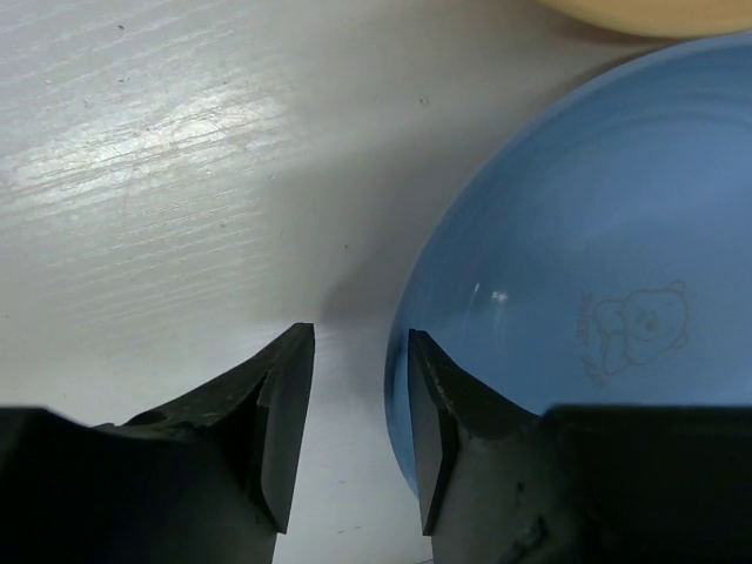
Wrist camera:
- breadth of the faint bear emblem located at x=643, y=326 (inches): 1.3
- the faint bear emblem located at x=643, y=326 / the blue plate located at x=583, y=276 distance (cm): 3.6
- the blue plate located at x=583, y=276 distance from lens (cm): 16.3
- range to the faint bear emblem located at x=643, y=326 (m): 0.175
